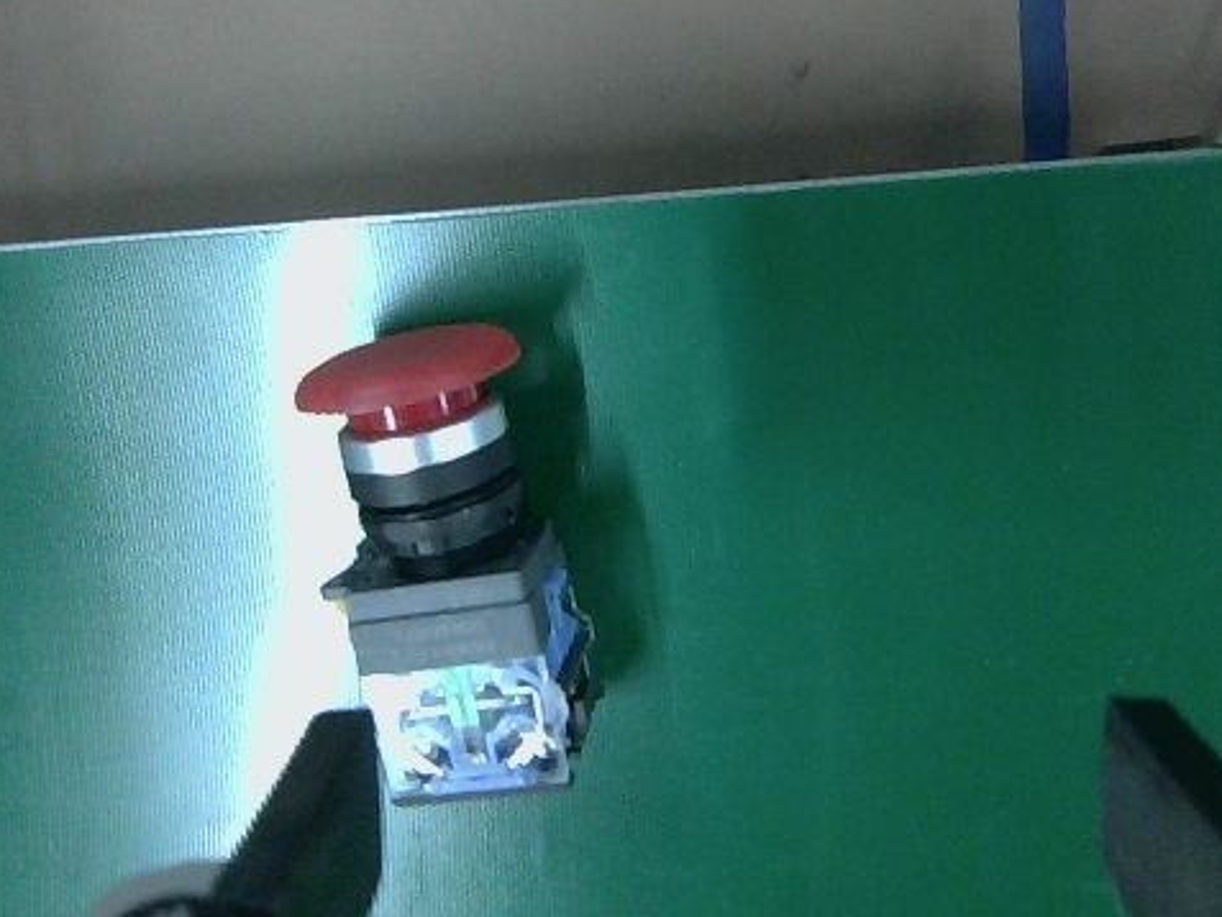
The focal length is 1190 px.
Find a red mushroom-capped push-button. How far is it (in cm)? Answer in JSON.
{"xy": [416, 380], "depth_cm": 20.3}
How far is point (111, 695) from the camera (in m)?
0.242
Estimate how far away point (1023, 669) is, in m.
0.218
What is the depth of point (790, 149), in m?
0.284
